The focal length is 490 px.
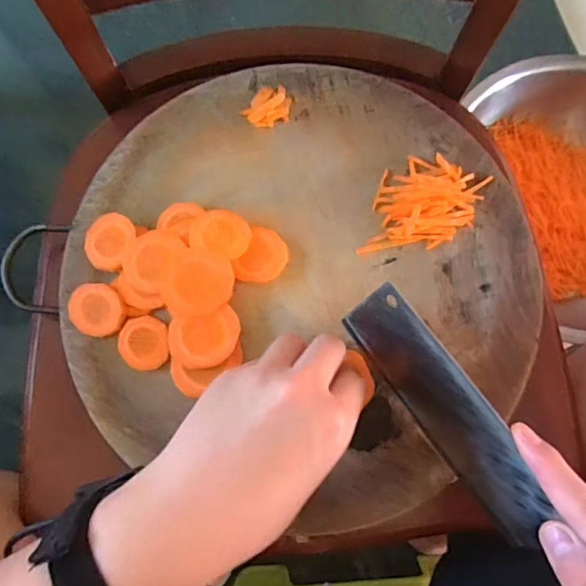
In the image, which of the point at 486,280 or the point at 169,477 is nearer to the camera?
the point at 169,477

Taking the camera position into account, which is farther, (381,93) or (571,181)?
(571,181)

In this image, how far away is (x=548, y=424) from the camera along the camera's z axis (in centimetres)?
38.8

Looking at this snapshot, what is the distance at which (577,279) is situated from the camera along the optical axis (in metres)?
0.646

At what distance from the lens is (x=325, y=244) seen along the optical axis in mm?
368

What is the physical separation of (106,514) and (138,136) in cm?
27.6

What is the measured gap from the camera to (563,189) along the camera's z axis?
64.3cm

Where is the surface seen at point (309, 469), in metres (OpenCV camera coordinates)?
(0.008, 0.085, 0.237)

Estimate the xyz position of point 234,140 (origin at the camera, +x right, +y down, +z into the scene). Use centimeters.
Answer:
(-4.6, -11.9, 38.3)

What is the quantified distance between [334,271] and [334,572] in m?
0.598

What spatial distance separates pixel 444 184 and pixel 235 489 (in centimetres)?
25.7

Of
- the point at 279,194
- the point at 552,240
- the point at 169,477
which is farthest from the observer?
the point at 552,240

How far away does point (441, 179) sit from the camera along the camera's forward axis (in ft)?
1.183

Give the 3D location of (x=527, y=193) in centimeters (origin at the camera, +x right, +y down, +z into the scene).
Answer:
(30.8, -13.1, 64.3)

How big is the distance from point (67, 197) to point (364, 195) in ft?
0.830

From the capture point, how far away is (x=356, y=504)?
32.7cm

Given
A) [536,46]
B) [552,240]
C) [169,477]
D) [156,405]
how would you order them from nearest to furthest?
1. [169,477]
2. [156,405]
3. [552,240]
4. [536,46]

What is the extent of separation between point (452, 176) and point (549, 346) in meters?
0.161

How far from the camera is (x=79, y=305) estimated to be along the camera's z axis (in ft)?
1.140

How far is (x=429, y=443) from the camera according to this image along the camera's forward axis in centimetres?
33.6

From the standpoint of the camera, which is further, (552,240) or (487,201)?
(552,240)

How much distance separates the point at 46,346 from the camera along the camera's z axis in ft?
1.272

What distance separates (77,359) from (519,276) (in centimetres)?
32.6
